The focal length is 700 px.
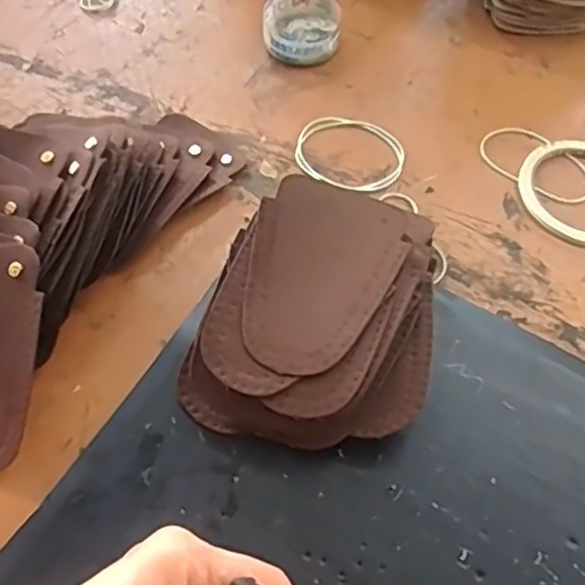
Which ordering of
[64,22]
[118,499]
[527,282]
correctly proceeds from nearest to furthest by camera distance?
[118,499] → [527,282] → [64,22]

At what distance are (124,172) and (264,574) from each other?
27.3cm

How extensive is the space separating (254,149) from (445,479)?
278 millimetres

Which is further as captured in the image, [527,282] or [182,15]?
[182,15]

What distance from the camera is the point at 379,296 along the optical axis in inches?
15.44

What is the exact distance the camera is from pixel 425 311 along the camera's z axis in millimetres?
405

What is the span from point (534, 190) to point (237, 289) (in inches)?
9.98

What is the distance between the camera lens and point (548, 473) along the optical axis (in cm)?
38.5

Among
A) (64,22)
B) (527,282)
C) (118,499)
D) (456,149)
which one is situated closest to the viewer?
(118,499)

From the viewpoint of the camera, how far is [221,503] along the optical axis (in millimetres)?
376

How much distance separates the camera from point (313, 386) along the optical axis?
37.2 cm

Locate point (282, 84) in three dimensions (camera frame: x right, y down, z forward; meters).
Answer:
(-0.008, -0.170, 0.564)

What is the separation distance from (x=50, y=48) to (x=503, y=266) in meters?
0.402

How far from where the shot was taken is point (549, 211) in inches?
19.86

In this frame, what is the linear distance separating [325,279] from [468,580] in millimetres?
175

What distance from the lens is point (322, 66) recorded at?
0.572 metres

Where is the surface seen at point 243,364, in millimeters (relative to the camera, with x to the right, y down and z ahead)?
(-26, 39, 378)

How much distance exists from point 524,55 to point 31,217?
425mm

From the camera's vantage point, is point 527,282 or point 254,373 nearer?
point 254,373

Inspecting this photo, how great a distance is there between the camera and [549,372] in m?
0.418

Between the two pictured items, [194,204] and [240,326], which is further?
[194,204]

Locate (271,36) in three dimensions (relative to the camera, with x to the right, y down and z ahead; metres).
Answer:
(-0.017, -0.207, 0.560)

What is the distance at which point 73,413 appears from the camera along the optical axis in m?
0.419
